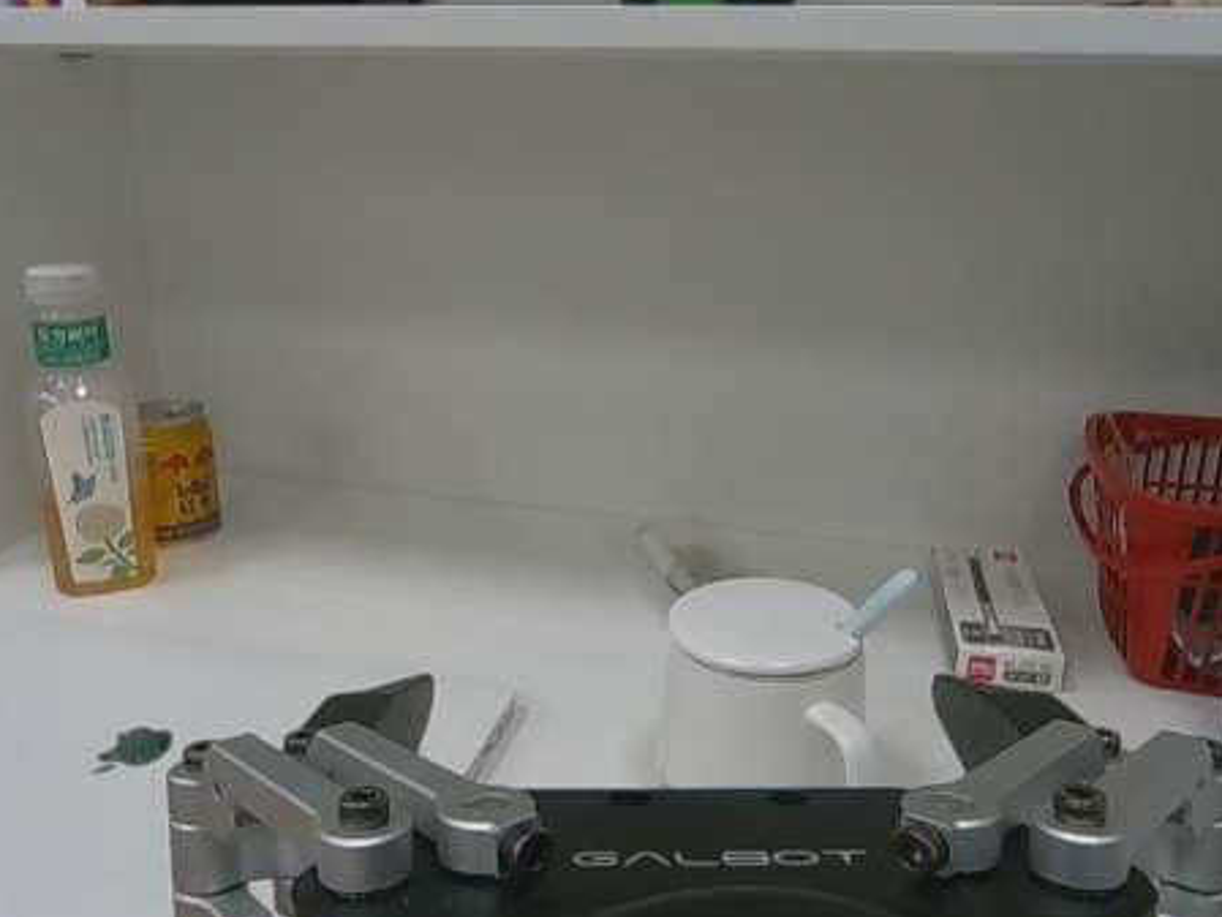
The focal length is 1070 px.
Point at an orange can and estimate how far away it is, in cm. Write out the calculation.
Position in the image: (175, 423)
Endpoints: (172, 400), (192, 535)
Size in pixels = √((192 − 172)² + (535 − 400)²) = 136 px
Actual size ≈ 9.5 cm
Distance = focal length × actual size ÷ size in pixels = 1070 × 9.5 ÷ 136 = 74.7 cm
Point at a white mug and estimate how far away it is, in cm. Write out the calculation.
Position in the image: (768, 678)
Endpoints: (668, 684), (864, 684)
Size in pixels = 864 − 668 = 196 px
Actual size ≈ 8.0 cm
Distance = focal length × actual size ÷ size in pixels = 1070 × 8.0 ÷ 196 = 43.7 cm
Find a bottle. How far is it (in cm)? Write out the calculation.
Position in the image: (85, 401)
Endpoints: (62, 264), (108, 590)
Size in pixels = √((108 − 62)² + (590 − 264)²) = 329 px
Actual size ≈ 20.2 cm
Distance = focal length × actual size ÷ size in pixels = 1070 × 20.2 ÷ 329 = 65.7 cm
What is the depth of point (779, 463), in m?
0.765
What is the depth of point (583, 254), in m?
0.753
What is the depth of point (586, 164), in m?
0.734
